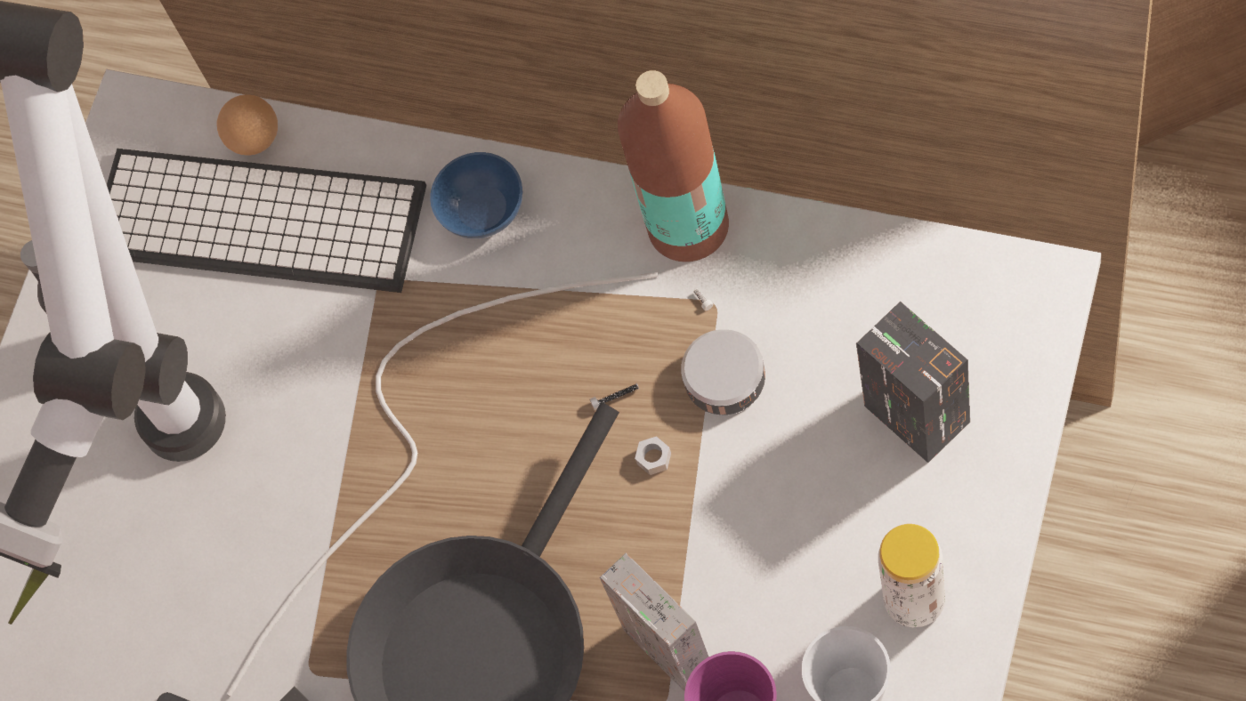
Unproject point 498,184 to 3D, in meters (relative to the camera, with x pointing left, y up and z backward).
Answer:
(0.135, 0.180, -2.817)

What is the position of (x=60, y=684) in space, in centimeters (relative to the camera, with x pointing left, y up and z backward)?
(57.7, -34.3, -266.7)

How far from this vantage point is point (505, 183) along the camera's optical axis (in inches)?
110.66

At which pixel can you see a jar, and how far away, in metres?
[911, 575], 2.431 metres

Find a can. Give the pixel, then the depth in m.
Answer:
[723, 372], 2.664 m

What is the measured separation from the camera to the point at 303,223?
2.822 meters

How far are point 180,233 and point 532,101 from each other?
1.541 feet

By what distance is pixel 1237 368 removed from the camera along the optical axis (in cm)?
344.5

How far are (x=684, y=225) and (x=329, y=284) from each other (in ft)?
1.326

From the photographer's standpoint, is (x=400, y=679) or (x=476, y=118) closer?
(x=400, y=679)

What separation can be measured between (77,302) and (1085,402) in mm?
1607

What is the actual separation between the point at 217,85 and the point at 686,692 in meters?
1.171

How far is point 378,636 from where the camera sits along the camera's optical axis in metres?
2.624

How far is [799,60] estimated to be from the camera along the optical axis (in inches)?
109.72

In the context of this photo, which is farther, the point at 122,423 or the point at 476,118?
the point at 476,118

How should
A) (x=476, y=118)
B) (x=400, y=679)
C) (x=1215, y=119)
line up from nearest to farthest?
(x=400, y=679) < (x=476, y=118) < (x=1215, y=119)

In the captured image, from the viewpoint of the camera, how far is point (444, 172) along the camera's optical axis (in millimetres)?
2801

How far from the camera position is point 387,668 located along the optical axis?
2.621 meters

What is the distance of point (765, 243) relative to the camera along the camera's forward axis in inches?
108.41
